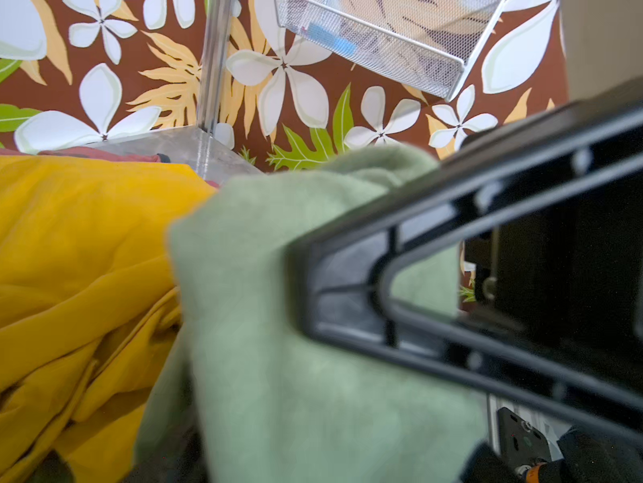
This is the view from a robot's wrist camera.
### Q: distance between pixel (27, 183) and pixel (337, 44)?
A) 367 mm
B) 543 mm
A

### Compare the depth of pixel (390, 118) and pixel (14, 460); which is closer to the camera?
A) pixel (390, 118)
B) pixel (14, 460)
B

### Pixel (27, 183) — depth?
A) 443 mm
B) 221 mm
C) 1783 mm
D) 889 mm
B

